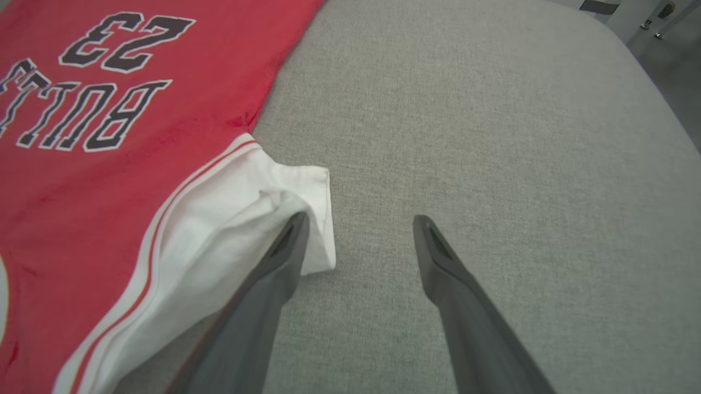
Prompt: What's the straight distance from the spot at (354, 224) over to the spot at (74, 64)?
(A) 428 mm (B) 273 mm
Response: (B)

Prompt: Is the spot at (74, 64) nearer than 500 mm to the camera or not?
(A) Yes (B) No
Response: (A)

Prompt: what is distance between the spot at (540, 277) and the spot at (456, 304)
(A) 56 mm (B) 115 mm (C) 233 mm
Response: (B)

Prompt: From the camera's point of view, is the spot at (331, 32) more than 100 mm away?
(A) No (B) Yes
Response: (B)

Prompt: Need to know the nearer one: the spot at (319, 158) or the spot at (456, 304).
(A) the spot at (319, 158) (B) the spot at (456, 304)
Response: (B)

